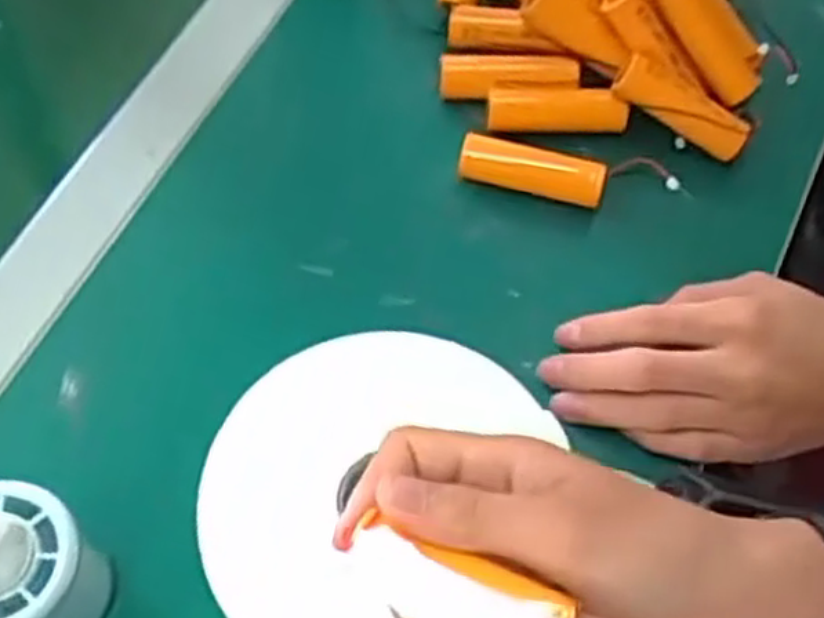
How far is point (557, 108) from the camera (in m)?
0.49
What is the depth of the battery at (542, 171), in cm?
48.4
